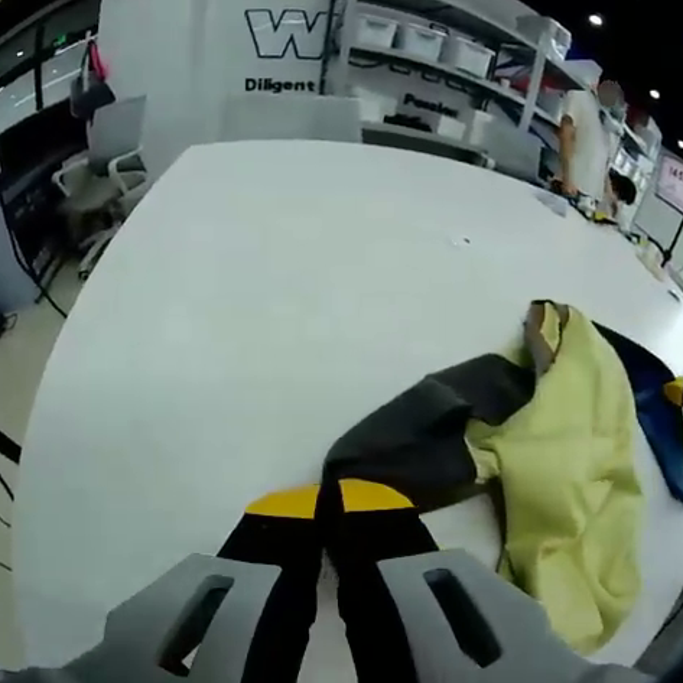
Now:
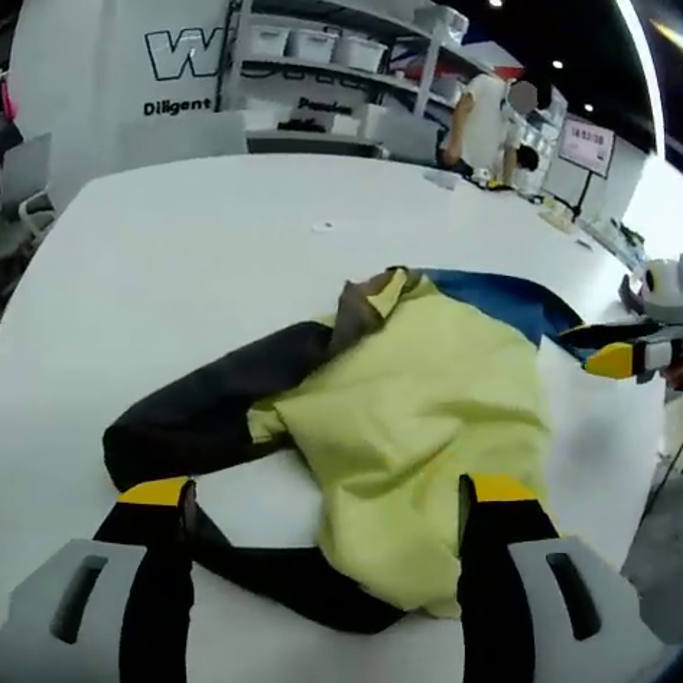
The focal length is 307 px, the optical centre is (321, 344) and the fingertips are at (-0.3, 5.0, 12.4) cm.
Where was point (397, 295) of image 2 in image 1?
[557, 333]
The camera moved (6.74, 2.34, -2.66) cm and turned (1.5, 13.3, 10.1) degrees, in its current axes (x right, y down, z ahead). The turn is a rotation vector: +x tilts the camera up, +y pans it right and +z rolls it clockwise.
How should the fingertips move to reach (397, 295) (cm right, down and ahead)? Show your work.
Match in image 1: (557, 333)
Lens distortion: too large to triangulate
Depth by eye ≈ 30.9 cm
Right of the camera ≈ 7.9 cm
Down from the camera ≈ -5.2 cm
From the fingertips = (right, down, depth) − fingertips = (7.9, -5.2, 30.9) − (-0.3, 5.0, 12.4) = (8.2, -10.2, 18.5) cm
Is that point where the fingertips would close? no
